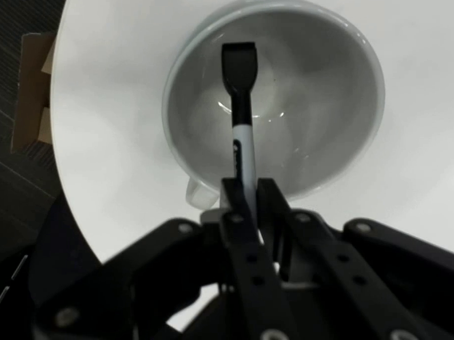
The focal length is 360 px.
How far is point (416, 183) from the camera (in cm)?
31.9
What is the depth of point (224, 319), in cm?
8.5
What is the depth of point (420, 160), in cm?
30.8
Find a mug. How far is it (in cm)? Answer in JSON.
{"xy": [318, 93], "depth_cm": 25.9}
